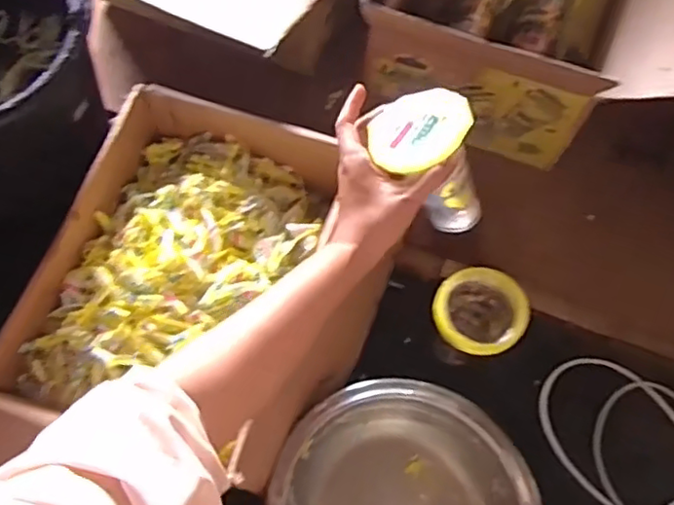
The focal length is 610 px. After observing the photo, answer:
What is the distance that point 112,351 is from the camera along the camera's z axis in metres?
0.515

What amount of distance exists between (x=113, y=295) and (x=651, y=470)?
53.5 centimetres

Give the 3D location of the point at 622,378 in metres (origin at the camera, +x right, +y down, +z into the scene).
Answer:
(0.287, 0.129, 0.653)

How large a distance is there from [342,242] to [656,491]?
40.4 cm

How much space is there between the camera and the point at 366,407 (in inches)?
23.03

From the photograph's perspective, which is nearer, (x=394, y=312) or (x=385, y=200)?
(x=385, y=200)

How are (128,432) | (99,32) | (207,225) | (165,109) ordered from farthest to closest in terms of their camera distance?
(99,32), (165,109), (207,225), (128,432)

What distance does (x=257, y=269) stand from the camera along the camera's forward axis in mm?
580

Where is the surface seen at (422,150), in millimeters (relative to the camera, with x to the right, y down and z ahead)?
(61, -75, 457)

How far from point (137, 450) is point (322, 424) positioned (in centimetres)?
26.0

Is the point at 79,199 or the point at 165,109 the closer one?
the point at 79,199

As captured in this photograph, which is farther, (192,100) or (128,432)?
(192,100)

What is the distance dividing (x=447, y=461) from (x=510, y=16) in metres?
0.485

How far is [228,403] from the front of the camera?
39.2 cm

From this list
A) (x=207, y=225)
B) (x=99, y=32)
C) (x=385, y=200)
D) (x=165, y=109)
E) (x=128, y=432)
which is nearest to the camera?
(x=128, y=432)

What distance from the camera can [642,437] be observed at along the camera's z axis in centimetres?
63.3

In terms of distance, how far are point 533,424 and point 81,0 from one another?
59.0 cm

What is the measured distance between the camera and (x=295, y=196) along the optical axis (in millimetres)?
661

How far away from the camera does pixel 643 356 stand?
0.664 m

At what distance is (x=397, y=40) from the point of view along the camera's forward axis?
0.651 m

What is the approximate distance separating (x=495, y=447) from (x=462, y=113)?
298mm

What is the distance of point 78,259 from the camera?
0.570 m

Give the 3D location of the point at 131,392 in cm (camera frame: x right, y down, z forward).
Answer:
(-12.2, 8.3, 35.1)
